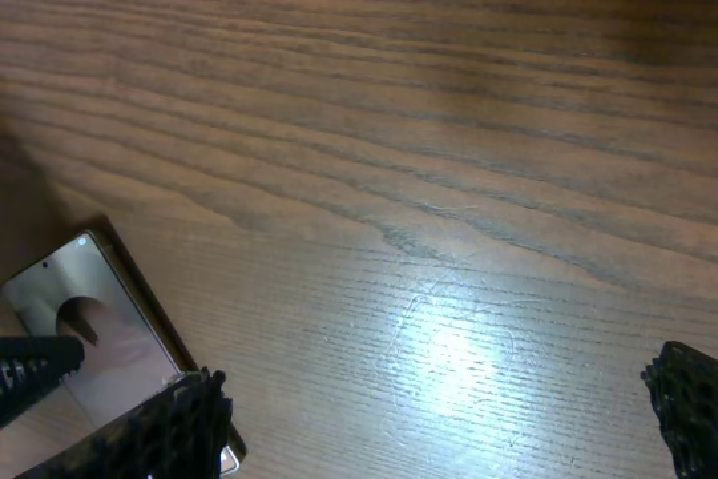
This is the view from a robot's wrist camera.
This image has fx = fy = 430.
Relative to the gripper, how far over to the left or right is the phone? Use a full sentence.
The side-to-side move that centers the gripper on the phone is 20.1 centimeters to the left.
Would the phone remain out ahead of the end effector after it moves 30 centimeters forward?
No
